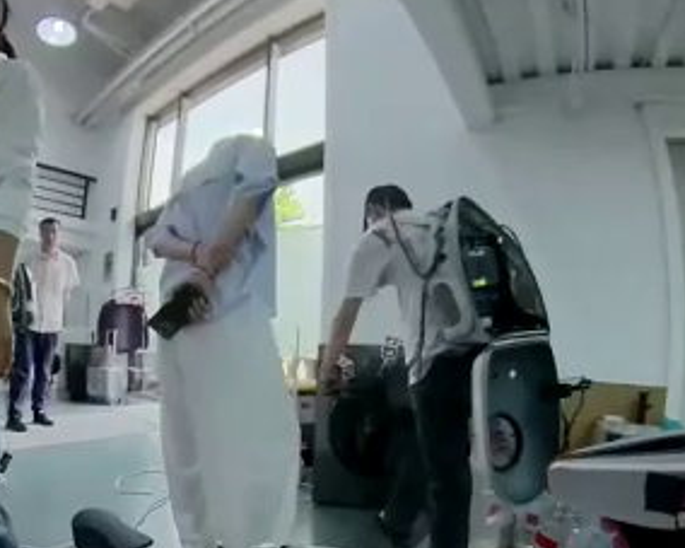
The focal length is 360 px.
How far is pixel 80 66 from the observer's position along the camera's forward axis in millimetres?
4426

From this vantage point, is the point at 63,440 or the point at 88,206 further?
the point at 88,206

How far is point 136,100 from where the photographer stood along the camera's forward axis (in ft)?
14.90

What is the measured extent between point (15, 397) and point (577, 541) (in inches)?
145.36

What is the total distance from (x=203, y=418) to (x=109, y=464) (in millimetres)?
1485

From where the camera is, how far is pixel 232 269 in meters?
0.99

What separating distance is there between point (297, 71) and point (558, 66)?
248.0 cm

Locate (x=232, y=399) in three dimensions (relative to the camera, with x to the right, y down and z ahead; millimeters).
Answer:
(-296, 337, 921)

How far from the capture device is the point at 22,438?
6.050 feet

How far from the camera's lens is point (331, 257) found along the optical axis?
2.74 metres

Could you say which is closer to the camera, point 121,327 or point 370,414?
point 370,414

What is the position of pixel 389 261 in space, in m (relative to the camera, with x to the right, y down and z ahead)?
(0.154, -0.041, 1.228)

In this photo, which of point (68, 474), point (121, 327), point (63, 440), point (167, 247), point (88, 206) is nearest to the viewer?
point (167, 247)

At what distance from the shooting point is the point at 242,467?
88.5cm

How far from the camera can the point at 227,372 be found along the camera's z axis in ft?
3.05

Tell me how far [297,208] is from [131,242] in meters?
2.58

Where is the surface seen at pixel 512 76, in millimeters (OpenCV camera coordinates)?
(1088, -1286, 2261)

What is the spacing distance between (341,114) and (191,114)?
2540mm

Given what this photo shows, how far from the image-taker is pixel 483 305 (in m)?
1.01

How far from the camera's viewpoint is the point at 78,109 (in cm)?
455.8

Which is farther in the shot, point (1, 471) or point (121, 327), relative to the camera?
point (121, 327)

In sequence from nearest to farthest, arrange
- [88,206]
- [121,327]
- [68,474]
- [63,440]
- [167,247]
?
[167,247]
[68,474]
[63,440]
[121,327]
[88,206]

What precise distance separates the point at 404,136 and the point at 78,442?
320.3 centimetres
